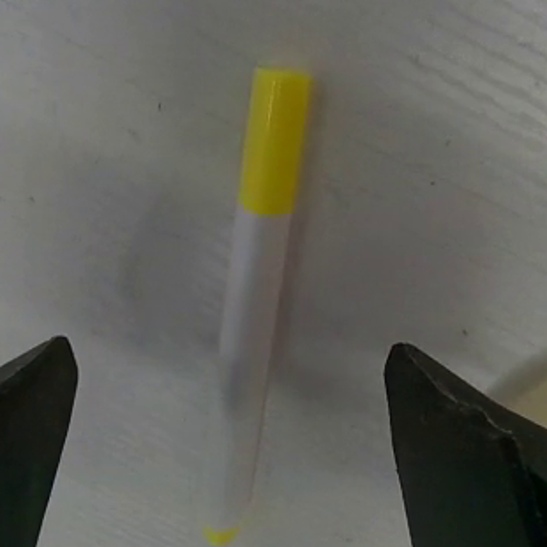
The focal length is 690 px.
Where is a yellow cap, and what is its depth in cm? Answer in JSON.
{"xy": [279, 97], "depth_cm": 14.6}
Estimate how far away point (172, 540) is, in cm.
19.8
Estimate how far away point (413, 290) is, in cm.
16.3
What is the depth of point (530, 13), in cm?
13.9
